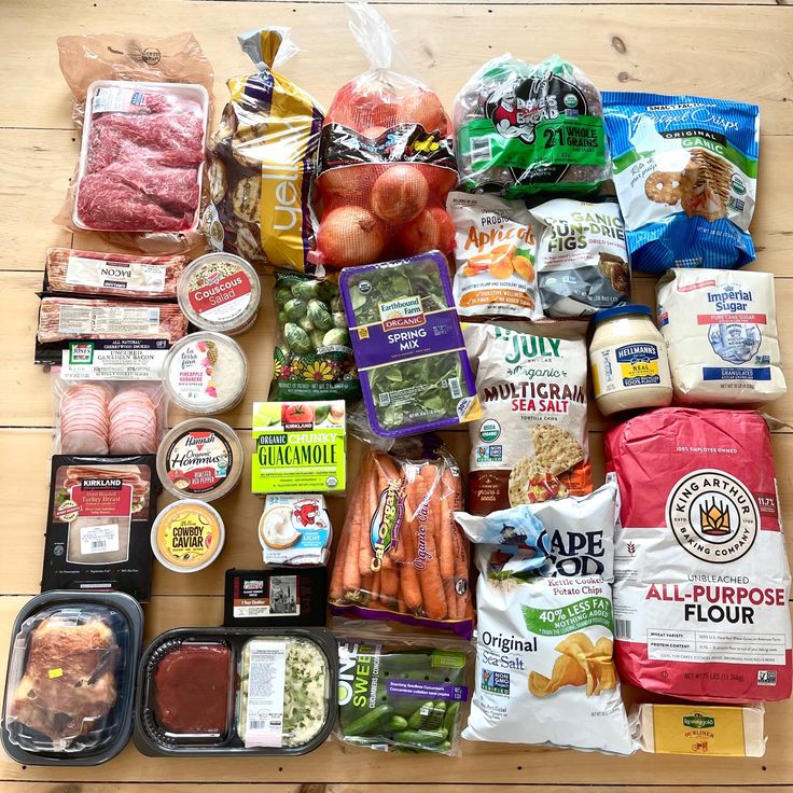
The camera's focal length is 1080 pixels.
Say the depth of the red and white flour packaging. Reply in plain English. It's about 1.6 metres away.
Okay, pixel (517,595) versus pixel (308,72): which one's closer to the camera? Reply in plain English. Should be pixel (517,595).
From the camera, how far is the plastic produce bag near (265,160)? Reply in plain English. The plastic produce bag near (265,160) sits about 1.7 metres away.
please estimate depth for pixel (512,347)
Reply in plain English. 1.7 metres, roughly.
What distance separates pixel (239,202) from the camera? Reply in plain English. That's 1.8 metres.
In three-dimensional space, how far apart are pixel (239,202) and the red and white flour packaging near (700,556)? Reply in plain English. I'd say 0.9 metres.
